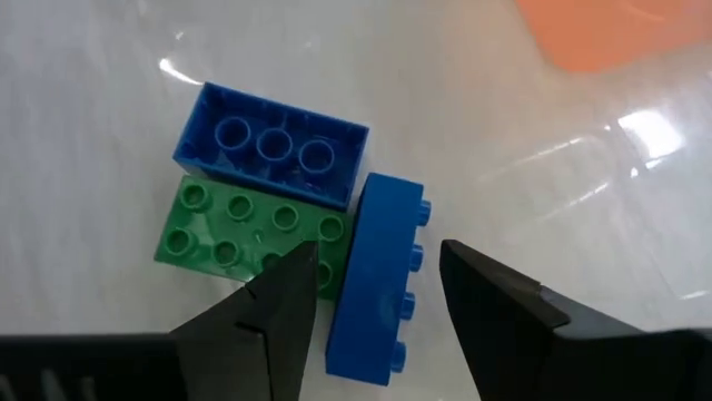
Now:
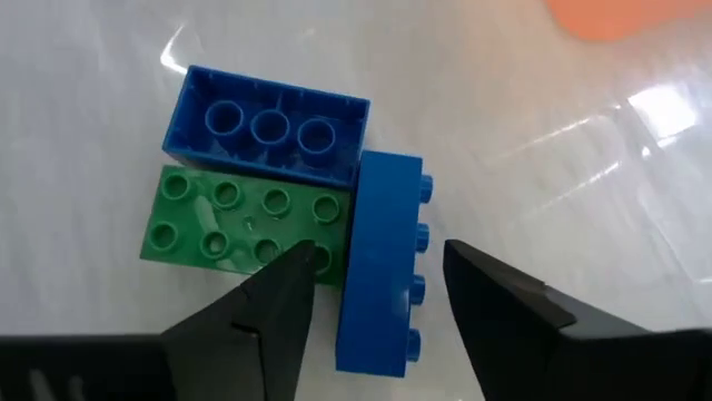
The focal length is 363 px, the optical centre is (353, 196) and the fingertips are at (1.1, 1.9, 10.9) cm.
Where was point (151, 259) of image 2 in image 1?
[165, 262]
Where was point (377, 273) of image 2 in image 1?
[372, 287]
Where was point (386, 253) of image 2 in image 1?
[382, 269]
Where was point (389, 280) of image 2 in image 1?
[383, 294]
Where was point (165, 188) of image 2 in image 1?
[183, 197]
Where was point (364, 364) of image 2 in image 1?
[354, 370]
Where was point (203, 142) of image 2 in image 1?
[210, 154]
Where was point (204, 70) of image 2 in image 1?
[217, 88]
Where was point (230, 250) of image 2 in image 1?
[240, 259]
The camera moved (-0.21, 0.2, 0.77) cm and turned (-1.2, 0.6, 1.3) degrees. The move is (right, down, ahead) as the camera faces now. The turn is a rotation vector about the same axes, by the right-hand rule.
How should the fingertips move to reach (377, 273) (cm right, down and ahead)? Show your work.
In image 1: (372, 287)
Lens distortion: small
With the camera's turn undone = (372, 287) rotated by (1.2, -0.6, -1.3) degrees = (370, 279)
Parallax in x = 370 - 377 = -7 px, too small to triangulate
Estimated depth ≈ 10.2 cm
Right of the camera = (x - centre x) · depth / focal length = (377 - 353) · 10.2 / 363 = 0.7 cm
Down from the camera = (y - centre y) · depth / focal length = (273 - 196) · 10.2 / 363 = 2.2 cm
Offset = (right, down, depth) - fingertips = (0.7, 2.2, 10.2) - (1.1, 1.9, 10.9) = (-0.4, 0.3, -0.7) cm
Between the fingers? yes
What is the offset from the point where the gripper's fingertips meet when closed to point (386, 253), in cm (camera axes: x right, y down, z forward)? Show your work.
In image 1: (382, 269)
Lens distortion: small
With the camera's turn undone = (382, 269) rotated by (1.2, -0.6, -1.3) degrees = (380, 260)
Parallax in y = 260 - 253 = 7 px, too small to triangulate
Estimated depth ≈ 10.3 cm
Right of the camera = (x - centre x) · depth / focal length = (386 - 353) · 10.3 / 363 = 0.9 cm
Down from the camera = (y - centre y) · depth / focal length = (253 - 196) · 10.3 / 363 = 1.6 cm
Offset = (right, down, depth) - fingertips = (0.9, 1.6, 10.3) - (1.1, 1.9, 10.9) = (-0.2, -0.3, -0.6) cm
Between the fingers? yes
